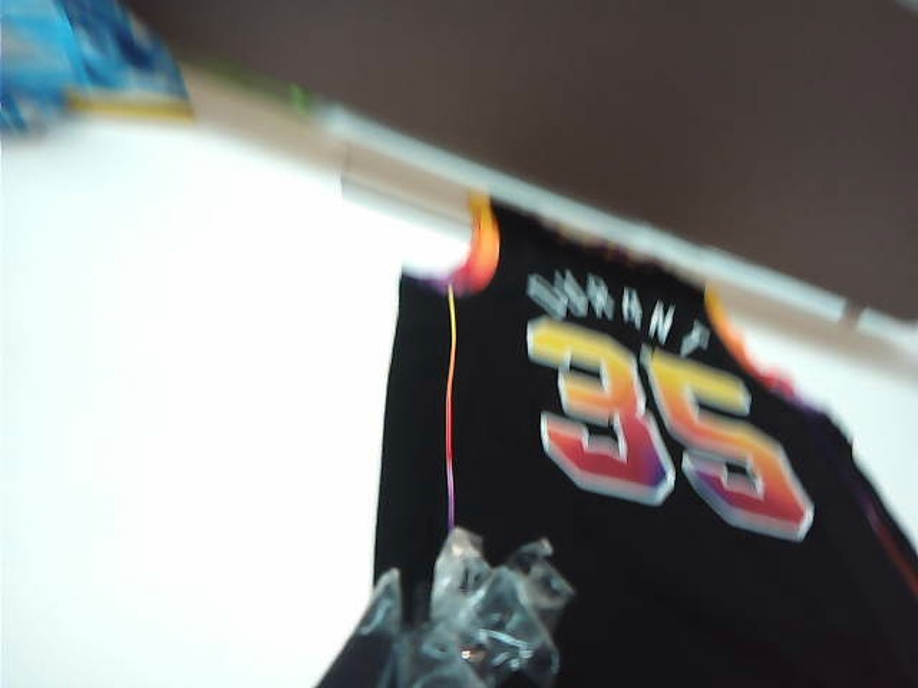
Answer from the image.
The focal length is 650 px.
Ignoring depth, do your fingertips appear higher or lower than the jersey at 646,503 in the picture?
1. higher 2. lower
2
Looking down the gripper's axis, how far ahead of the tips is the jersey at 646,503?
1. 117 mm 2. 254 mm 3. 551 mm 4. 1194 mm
2
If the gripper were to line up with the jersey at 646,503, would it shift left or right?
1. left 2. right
2
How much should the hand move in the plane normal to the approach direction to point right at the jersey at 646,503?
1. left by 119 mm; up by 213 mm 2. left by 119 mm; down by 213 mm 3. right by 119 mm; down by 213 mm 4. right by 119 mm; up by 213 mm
3
